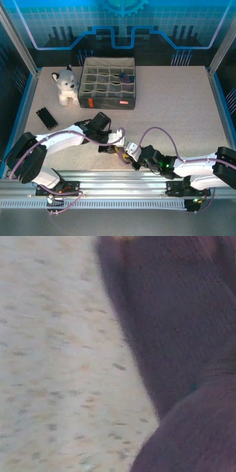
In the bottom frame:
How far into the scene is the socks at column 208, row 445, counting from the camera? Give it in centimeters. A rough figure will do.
7 centimeters
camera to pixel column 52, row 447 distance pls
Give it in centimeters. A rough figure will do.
16 centimeters
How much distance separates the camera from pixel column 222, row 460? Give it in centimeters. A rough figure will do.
7 centimeters
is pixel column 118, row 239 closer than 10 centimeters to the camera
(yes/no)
no
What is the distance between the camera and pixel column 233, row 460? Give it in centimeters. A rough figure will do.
7 centimeters
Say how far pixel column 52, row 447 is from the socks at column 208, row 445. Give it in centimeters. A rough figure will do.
9 centimeters
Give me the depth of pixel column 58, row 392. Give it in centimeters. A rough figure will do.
16 centimeters
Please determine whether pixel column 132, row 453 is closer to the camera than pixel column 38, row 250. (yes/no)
yes
